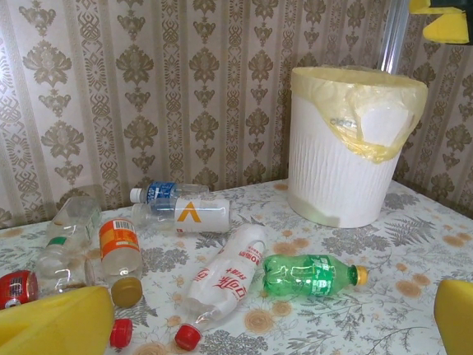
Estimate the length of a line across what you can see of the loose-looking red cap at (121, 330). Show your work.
Physical size ≈ 3.3 cm
Edge pixels: (121, 319), (121, 348)
Size in the image = 348 - 319 = 29 px
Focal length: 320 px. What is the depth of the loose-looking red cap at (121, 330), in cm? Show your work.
Depth = focal length · physical size / size in the image = 320 · 3.3 / 29 = 36.4 cm
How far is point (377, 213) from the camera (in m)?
0.702
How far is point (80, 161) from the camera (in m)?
0.624
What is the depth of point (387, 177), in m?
0.641
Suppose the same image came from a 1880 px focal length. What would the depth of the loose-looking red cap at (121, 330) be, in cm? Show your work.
Depth = focal length · physical size / size in the image = 1880 · 3.3 / 29 = 213.9 cm
